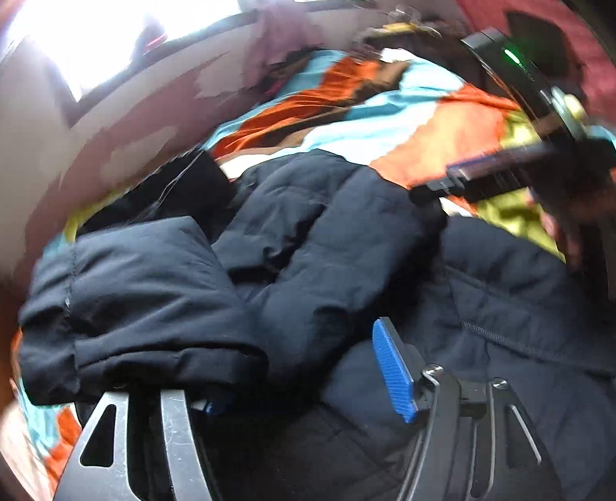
### What depth would a depth sensor at the camera report for point (470, 225)?
170 mm.

### Find the depth of point (353, 109).
509 mm.

### In this picture, how far from the camera is point (466, 377)?
114 mm.

